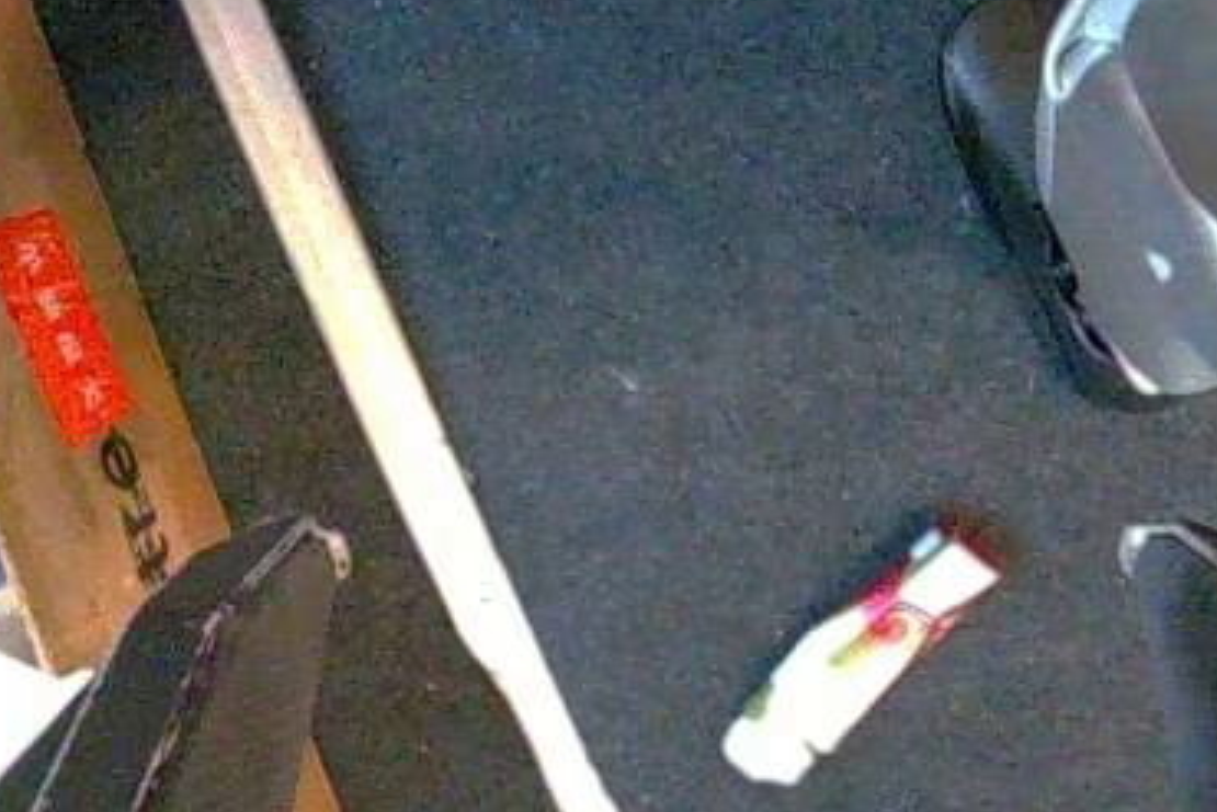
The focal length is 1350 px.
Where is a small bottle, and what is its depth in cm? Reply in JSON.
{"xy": [853, 655], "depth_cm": 61.9}
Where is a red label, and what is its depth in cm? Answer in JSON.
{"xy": [27, 248], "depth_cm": 52.9}
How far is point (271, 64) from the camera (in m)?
0.607
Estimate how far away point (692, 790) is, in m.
0.664
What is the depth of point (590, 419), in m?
0.629
